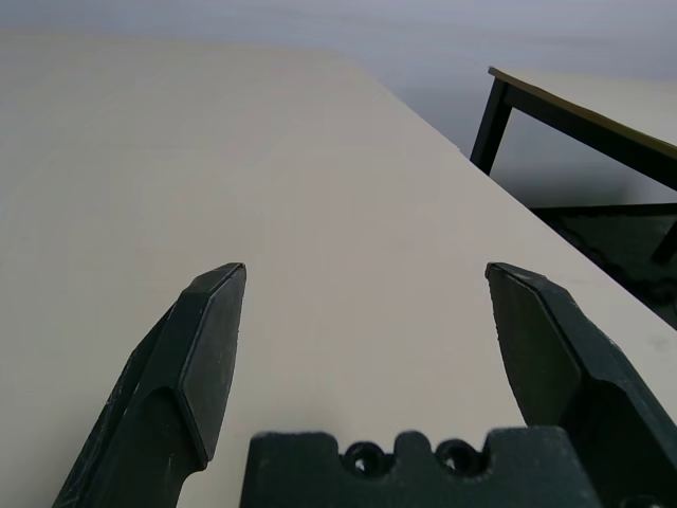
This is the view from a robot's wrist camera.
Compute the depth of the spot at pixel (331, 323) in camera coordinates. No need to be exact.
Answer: It's 24cm away.
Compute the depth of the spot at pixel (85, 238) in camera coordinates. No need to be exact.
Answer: 27cm.
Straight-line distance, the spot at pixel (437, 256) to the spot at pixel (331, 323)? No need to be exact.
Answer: Just about 11cm.
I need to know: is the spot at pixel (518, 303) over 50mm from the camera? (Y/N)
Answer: Y
